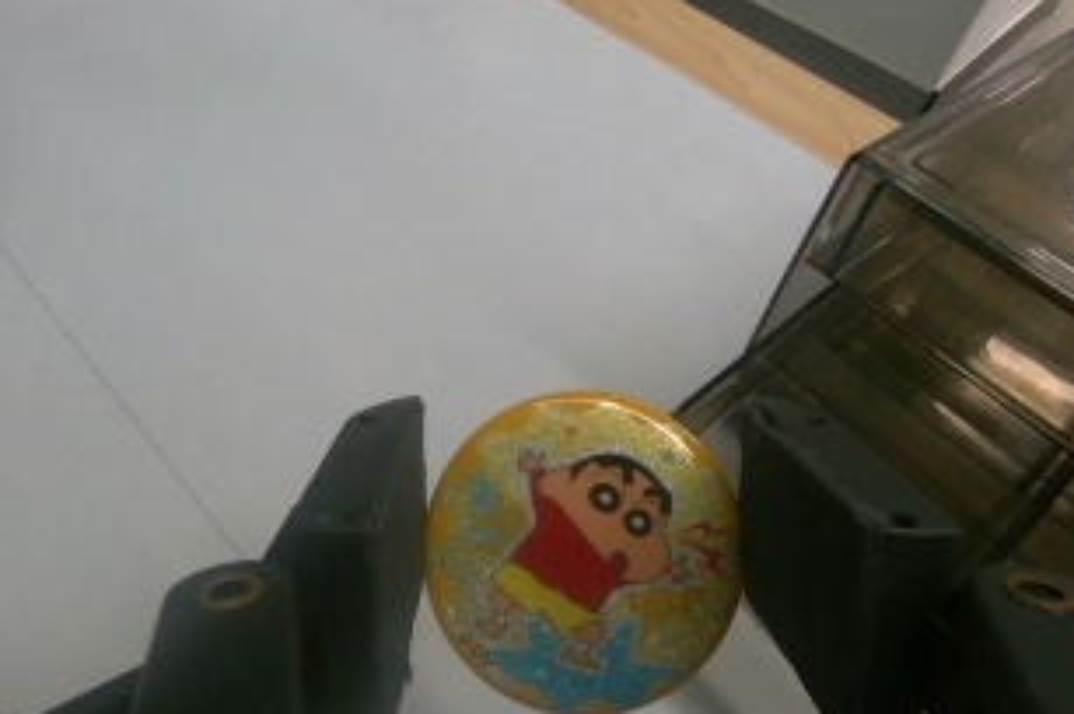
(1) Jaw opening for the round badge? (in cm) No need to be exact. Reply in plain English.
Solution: The round badge has a width of 3 cm.
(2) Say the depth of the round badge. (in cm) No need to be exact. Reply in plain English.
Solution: Looking through the camera, the round badge is about 8 cm away.
